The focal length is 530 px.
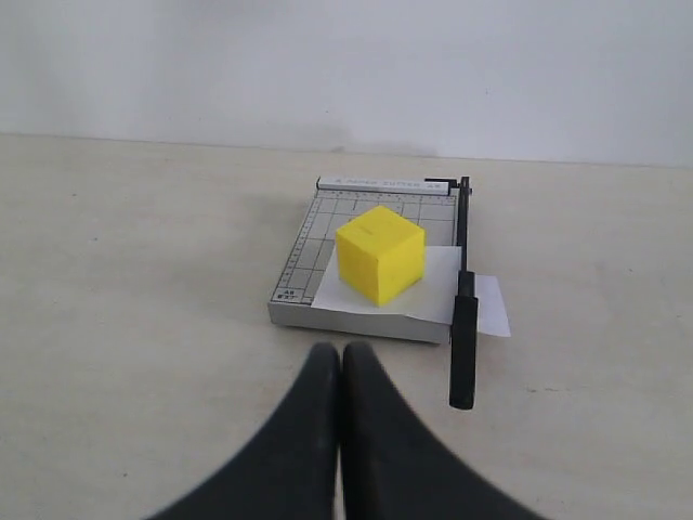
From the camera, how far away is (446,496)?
64 mm

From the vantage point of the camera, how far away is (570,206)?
671 mm

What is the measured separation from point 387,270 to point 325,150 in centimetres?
38.7

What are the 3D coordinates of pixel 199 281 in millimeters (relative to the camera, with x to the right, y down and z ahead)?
(-161, 58, 611)

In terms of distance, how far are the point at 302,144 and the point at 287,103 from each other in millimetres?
70

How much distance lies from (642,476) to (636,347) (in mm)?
128

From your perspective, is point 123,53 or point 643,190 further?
point 123,53

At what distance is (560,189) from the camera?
27.67 inches

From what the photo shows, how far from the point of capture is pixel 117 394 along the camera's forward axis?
49.8cm

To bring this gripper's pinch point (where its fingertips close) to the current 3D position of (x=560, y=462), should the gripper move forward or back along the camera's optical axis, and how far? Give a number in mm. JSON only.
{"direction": "forward", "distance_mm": 298}

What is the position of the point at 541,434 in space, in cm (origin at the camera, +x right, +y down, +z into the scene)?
(16.2, 16.6, 43.7)

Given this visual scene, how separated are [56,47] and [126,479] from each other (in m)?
0.68

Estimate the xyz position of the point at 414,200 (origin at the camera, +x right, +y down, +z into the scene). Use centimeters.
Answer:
(8.8, -3.5, 64.3)

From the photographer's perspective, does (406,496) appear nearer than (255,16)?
Yes

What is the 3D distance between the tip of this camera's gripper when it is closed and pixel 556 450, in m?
0.38

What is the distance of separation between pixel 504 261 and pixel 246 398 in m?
0.32

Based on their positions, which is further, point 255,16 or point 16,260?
point 255,16

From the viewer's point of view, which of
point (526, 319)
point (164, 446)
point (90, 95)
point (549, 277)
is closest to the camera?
point (164, 446)

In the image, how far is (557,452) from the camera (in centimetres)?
42.4

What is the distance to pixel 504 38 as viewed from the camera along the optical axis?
2.197 ft

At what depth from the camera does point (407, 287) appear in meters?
0.52

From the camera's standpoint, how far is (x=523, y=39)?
0.67 meters

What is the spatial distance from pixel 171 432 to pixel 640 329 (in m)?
0.44

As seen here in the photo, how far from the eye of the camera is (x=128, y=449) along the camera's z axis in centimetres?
45.5

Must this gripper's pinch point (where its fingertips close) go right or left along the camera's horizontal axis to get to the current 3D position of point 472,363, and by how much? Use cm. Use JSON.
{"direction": "right", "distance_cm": 10.2}

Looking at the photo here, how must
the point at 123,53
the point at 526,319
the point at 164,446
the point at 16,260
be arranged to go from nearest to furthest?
the point at 164,446
the point at 526,319
the point at 16,260
the point at 123,53

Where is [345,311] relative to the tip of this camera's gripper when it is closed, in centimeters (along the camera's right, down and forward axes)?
(0.4, 4.3, 38.7)
